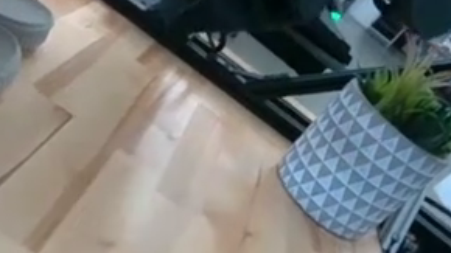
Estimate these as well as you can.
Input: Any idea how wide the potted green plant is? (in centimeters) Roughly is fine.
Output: 13 cm
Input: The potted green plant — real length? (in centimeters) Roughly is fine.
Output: 20 cm
